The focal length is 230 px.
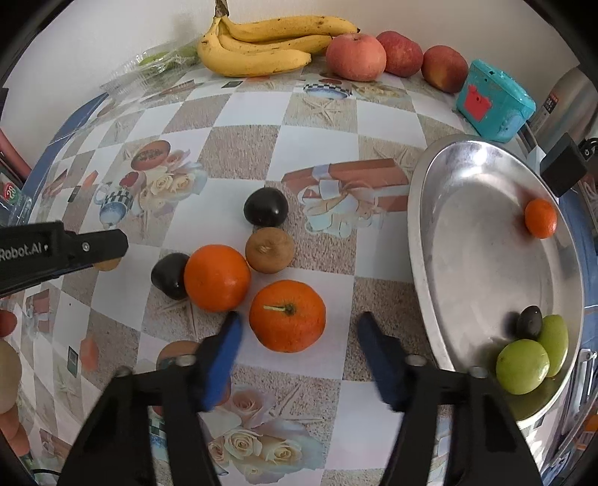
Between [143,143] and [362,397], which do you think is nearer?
[362,397]

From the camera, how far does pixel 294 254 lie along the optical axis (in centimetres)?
13.9

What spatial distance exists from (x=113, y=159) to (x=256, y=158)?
0.191 m

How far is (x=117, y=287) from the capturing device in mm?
135

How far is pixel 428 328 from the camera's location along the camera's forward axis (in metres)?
0.090

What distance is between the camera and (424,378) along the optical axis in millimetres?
62

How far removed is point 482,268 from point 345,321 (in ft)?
0.378

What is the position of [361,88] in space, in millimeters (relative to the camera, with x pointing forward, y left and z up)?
(202, -72, 193)

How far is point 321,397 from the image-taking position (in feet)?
0.361

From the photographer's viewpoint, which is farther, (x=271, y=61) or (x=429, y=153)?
(x=271, y=61)

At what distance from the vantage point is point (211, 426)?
103mm

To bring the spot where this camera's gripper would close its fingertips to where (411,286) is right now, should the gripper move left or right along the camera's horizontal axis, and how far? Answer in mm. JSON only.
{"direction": "right", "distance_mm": 69}

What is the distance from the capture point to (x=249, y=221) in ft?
0.451

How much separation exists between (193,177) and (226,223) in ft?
0.190

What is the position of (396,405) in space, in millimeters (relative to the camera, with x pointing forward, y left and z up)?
(63, -35, -52)

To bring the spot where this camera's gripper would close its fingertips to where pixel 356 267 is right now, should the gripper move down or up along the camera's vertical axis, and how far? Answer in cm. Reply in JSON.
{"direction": "up", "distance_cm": 3.0}

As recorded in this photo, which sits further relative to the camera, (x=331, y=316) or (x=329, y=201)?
(x=329, y=201)

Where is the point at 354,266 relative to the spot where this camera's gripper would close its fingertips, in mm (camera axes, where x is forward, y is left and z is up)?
(6, -33, 31)

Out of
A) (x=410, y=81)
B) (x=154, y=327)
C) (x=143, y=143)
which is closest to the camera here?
(x=154, y=327)

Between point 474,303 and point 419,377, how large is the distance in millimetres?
101

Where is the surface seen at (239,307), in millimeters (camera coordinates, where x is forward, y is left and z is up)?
(129, 34, -29)

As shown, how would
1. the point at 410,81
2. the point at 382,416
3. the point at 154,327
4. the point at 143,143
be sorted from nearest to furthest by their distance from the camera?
1. the point at 382,416
2. the point at 154,327
3. the point at 143,143
4. the point at 410,81

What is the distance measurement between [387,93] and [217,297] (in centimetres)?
26.8

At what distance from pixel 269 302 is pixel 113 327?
13.1 centimetres

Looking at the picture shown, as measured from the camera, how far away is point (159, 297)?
0.132 metres

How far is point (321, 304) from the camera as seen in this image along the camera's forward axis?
107 mm

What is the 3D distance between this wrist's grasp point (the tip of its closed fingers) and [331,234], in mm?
56
